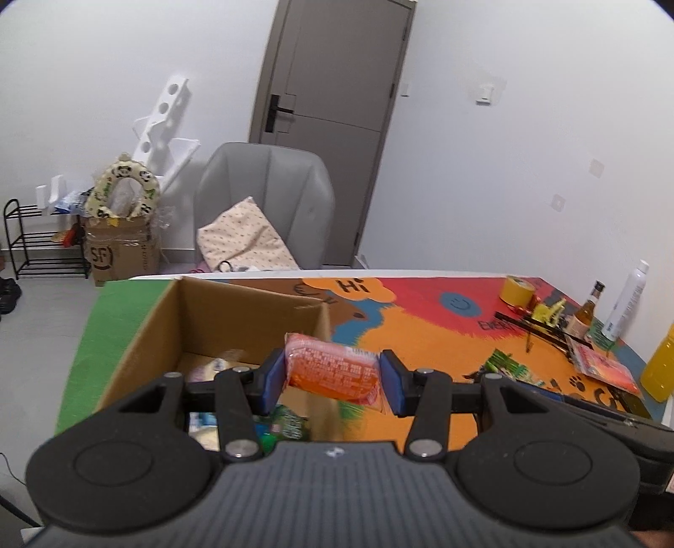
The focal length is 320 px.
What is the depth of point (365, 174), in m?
2.05
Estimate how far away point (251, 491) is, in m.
0.05
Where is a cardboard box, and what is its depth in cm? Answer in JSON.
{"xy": [120, 248], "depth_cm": 139.4}
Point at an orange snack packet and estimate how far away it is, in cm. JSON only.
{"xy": [328, 369], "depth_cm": 13.7}
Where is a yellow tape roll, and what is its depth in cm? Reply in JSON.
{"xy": [518, 291], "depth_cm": 62.7}
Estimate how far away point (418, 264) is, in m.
1.66
